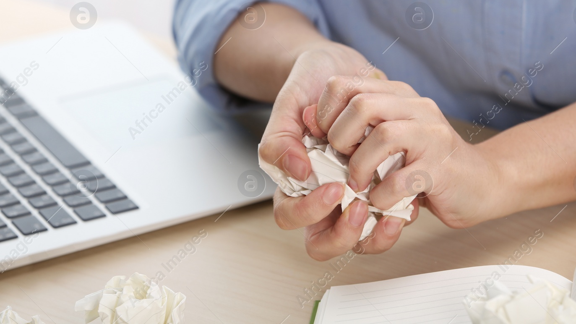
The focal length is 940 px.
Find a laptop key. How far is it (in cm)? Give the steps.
Location: (54, 141)
Edges: (24, 117), (82, 165)
Size in the image = sqrt((82 - 24)**2 + (165 - 117)**2) = 75 px
Actual size ~ 4.7 cm
Distance from the camera = focal length * actual size / size in the image = 940 * 4.7 / 75 = 58.9 cm
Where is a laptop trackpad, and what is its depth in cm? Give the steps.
Location: (142, 112)
Edges: (69, 112), (219, 118)
Size in the image = sqrt((219 - 69)**2 + (118 - 112)**2) = 150 px
Actual size ~ 10.4 cm
Distance from the camera = focal length * actual size / size in the image = 940 * 10.4 / 150 = 65.2 cm
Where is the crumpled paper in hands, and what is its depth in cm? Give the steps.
Location: (340, 173)
Edges: (258, 156), (413, 199)
Size in the image = sqrt((413 - 258)**2 + (199 - 156)**2) = 161 px
Actual size ~ 8.4 cm
Distance from the camera = focal length * actual size / size in the image = 940 * 8.4 / 161 = 49.0 cm
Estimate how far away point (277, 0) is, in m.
0.65
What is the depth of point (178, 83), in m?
0.70
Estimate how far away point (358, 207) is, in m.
0.48
